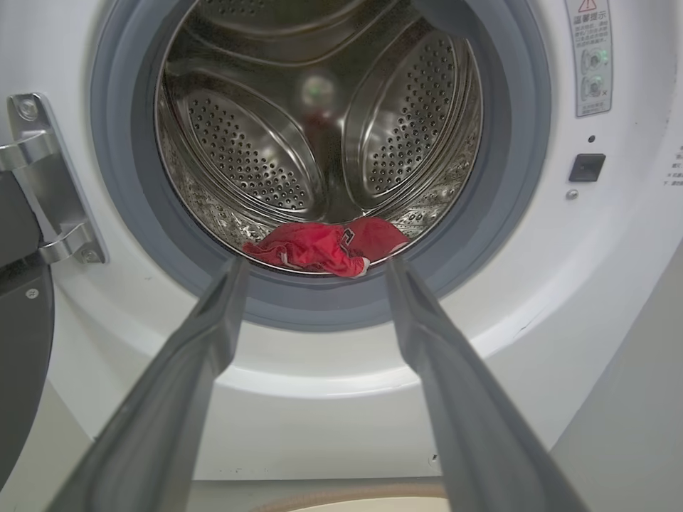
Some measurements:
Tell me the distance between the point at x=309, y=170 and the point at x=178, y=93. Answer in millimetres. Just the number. 263
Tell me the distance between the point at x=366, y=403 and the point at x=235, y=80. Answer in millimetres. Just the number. 531
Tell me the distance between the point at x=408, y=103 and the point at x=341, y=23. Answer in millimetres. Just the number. 171
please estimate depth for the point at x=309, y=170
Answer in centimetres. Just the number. 65.5
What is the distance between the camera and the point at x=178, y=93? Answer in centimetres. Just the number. 58.2
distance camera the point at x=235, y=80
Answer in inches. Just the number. 22.3
